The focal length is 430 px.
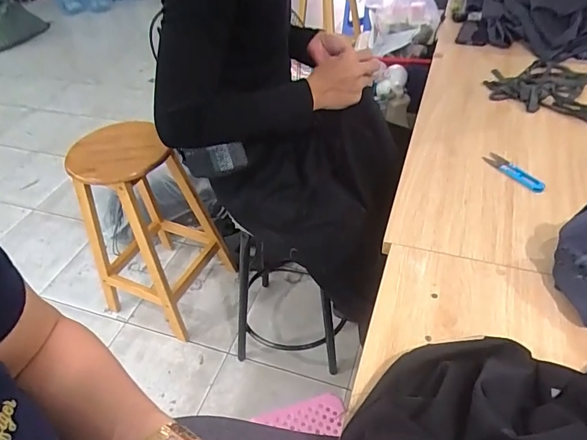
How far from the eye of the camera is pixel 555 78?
91.6 centimetres

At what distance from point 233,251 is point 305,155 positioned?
77.1cm

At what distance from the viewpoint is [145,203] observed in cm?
143.7

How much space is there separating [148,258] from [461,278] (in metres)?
0.926

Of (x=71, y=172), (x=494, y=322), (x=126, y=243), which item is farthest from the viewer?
(x=126, y=243)

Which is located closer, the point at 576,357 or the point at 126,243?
the point at 576,357

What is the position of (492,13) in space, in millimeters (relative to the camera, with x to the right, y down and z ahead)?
(520, -542, 1131)

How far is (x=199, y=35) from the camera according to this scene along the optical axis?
645mm

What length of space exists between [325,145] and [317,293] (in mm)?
753

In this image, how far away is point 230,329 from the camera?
56.60 inches

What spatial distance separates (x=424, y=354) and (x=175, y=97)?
521 mm

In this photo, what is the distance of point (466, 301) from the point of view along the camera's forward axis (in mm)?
562

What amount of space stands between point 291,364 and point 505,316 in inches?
35.50

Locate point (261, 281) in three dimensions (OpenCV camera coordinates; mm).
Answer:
(-114, 220, 1548)

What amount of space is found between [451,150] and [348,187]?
21.7 centimetres

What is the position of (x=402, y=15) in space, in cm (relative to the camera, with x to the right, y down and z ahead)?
(41.8, -78.3, 165.4)

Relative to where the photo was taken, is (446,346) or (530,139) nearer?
(446,346)

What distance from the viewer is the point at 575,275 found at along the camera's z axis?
1.746 feet

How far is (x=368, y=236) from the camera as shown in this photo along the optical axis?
809 mm

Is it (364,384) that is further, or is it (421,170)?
(421,170)

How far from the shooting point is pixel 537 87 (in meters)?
0.891

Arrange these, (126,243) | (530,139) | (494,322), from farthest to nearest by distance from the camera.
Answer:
(126,243)
(530,139)
(494,322)

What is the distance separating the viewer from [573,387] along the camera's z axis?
17.96 inches
